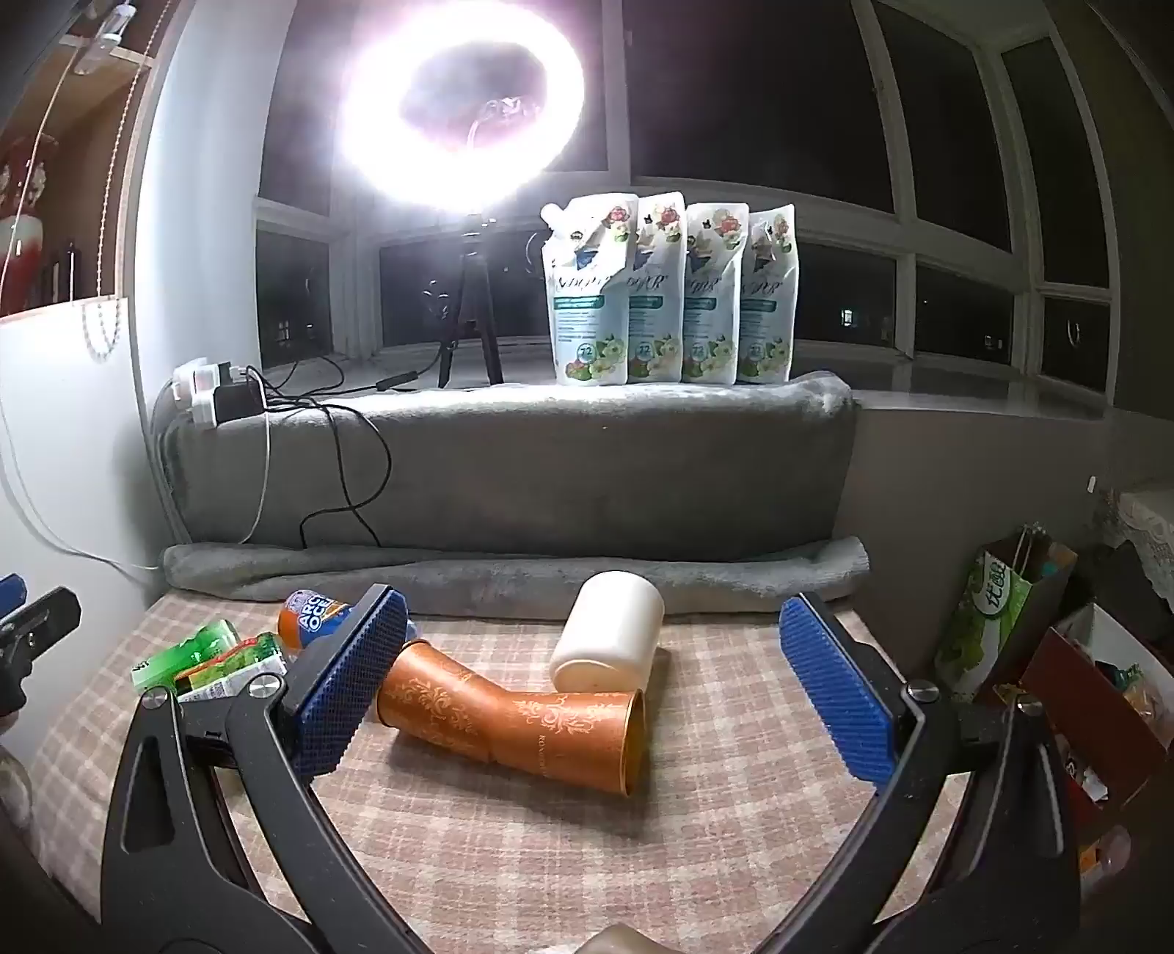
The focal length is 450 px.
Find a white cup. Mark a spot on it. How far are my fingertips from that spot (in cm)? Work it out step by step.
Where the fingertips would meet: at (593, 588), depth ≈ 12.9 cm
White cup: at (605, 650), depth ≈ 27.4 cm
Ahead = object depth - fingertip depth = 27.4 - 12.9 = 14.5 cm
Right of the fingertips ≈ 0.9 cm
Down from the fingertips ≈ 8.4 cm
Total distance = √(ahead² + right² + down²) = √(14.5² + 0.9² + 8.4²) = 16.8 cm
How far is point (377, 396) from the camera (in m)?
0.424
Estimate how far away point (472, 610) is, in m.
0.397
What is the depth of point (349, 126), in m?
0.342
